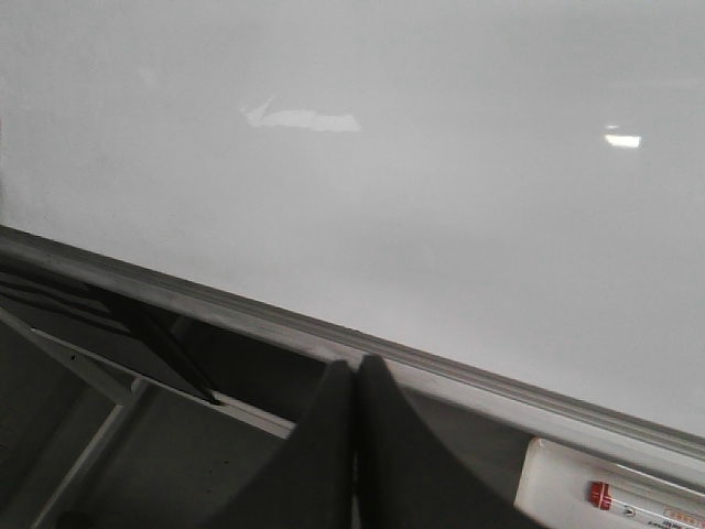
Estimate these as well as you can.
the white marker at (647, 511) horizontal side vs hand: right
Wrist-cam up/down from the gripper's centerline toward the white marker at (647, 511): down
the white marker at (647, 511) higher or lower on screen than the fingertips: lower
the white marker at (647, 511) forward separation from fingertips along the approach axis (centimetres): 14
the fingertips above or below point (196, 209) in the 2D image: below
